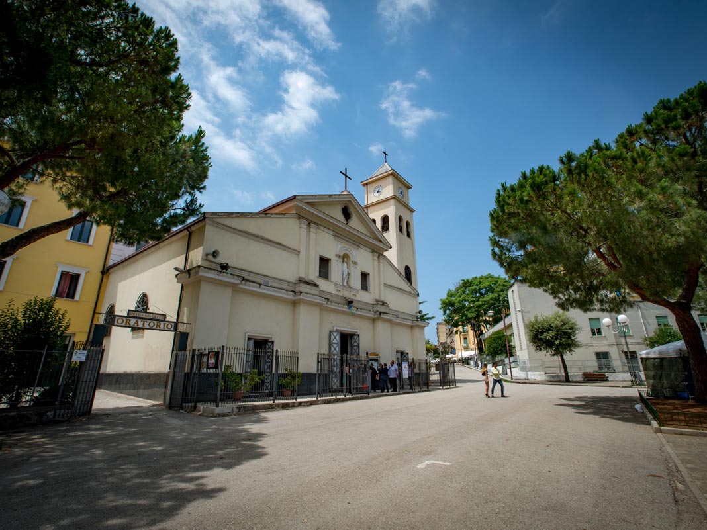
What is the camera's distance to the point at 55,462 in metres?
5.07

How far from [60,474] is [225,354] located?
825cm

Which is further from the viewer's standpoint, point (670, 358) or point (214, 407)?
point (670, 358)

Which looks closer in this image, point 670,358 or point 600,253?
point 600,253

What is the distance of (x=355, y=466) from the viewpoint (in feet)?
15.8

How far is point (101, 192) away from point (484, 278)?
4820 cm

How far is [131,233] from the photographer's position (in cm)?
1026

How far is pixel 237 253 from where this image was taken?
14808mm

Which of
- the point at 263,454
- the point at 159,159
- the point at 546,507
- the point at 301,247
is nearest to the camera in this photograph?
the point at 546,507

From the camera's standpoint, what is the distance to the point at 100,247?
1952 cm

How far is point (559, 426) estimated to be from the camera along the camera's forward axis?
318 inches

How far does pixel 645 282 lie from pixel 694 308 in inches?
656

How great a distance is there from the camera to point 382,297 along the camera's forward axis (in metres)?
22.4

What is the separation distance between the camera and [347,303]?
759 inches

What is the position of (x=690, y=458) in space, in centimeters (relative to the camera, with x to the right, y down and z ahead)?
(527, 304, 544)

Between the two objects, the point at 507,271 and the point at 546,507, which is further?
the point at 507,271

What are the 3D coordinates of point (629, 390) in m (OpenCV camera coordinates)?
(15.09, 6.89, 19.03)

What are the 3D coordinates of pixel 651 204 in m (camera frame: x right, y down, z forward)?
(7.37, -1.49, 8.61)

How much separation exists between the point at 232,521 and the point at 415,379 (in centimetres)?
2040

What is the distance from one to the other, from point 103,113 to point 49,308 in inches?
212

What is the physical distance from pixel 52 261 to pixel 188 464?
18.1 metres

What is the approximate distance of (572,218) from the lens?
10.4m

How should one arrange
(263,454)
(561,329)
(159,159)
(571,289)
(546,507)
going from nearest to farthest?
(546,507), (263,454), (159,159), (571,289), (561,329)
